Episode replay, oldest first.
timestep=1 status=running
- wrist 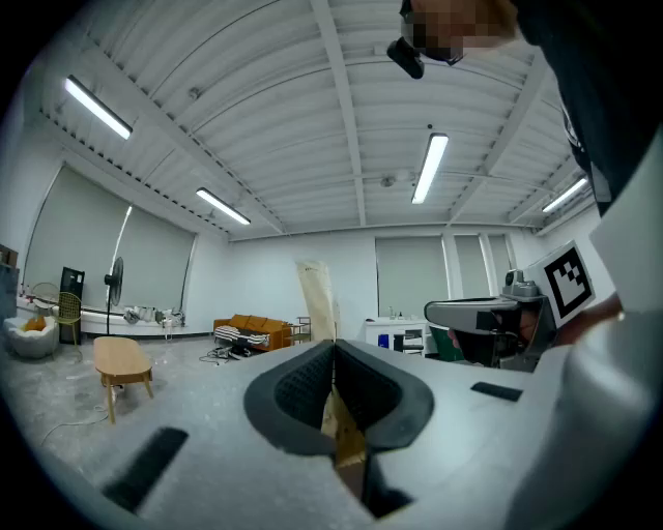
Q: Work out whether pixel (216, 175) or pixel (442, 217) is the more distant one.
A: pixel (442, 217)
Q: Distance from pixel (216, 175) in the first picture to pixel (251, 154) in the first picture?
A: 65 cm
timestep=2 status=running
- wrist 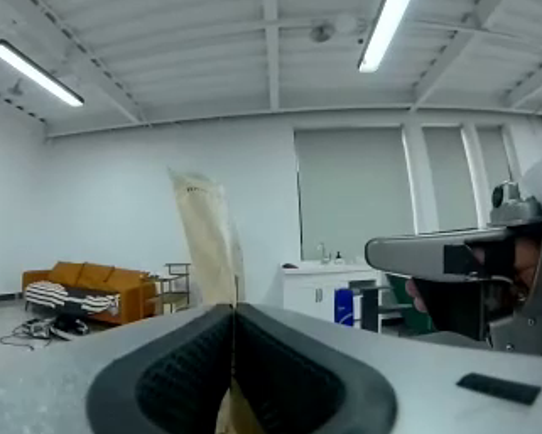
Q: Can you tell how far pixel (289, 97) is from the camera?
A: 319 cm
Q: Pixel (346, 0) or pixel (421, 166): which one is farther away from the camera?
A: pixel (421, 166)
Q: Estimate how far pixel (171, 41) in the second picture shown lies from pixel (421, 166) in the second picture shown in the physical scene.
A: 354 cm
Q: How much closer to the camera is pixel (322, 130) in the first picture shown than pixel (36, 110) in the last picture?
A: 128 cm
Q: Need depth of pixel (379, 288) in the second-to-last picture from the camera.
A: 328 cm
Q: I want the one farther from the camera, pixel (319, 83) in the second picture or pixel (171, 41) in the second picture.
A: pixel (319, 83) in the second picture
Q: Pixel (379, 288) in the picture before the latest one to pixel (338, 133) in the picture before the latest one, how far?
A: 291 cm
